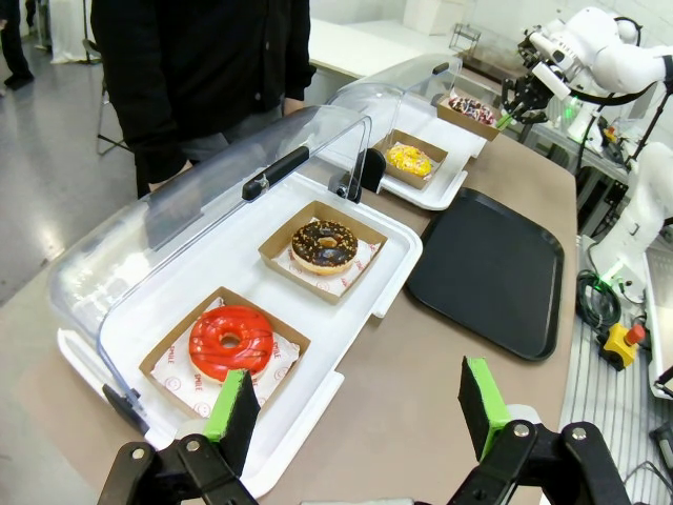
What is the distance between the camera and the point at (x=141, y=133)? Report lengths in cm. No need to be exact. Just the number.
49
So how far away from us is the point at (x=503, y=445) in this picture? Report lengths in cm. No need to be exact. Just the number.
9
Along the viewing direction, how far away is the point at (x=201, y=289)? Report lengths in cm. No need to be exact. Just the number.
47
Between the point at (x=189, y=87) and the point at (x=326, y=125), which is at greater depth?
point at (x=189, y=87)
